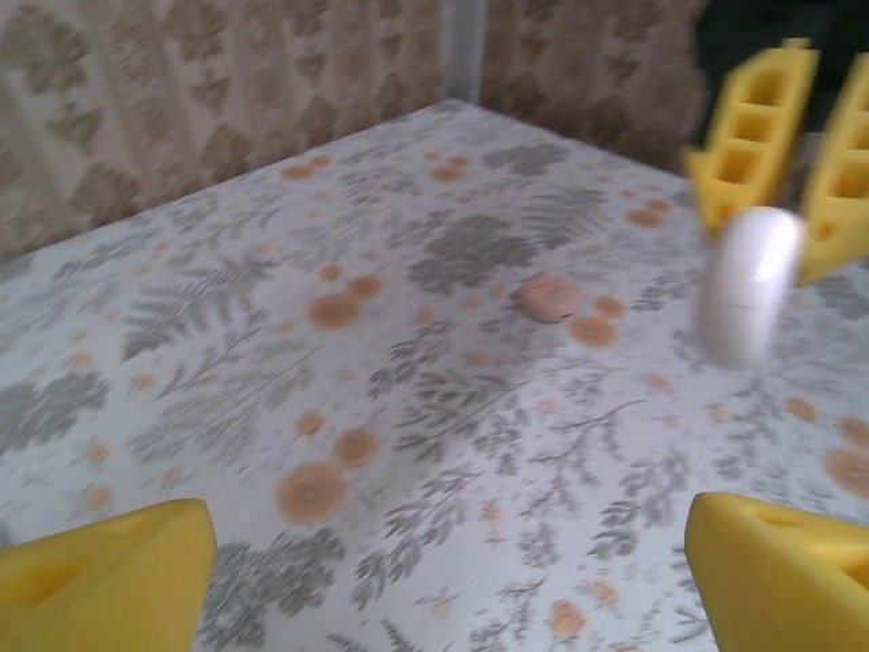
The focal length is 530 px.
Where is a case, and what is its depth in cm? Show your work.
Position in the image: (744, 279)
Endpoints: (723, 365), (770, 208)
Apparent size = sqrt((770 - 723)**2 + (365 - 208)**2) = 164 px
True size ~ 4.5 cm
Depth = focal length * true size / apparent size = 530 * 4.5 / 164 = 14.5 cm
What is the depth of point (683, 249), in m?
0.551
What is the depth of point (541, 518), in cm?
31.9
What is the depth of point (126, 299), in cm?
45.4
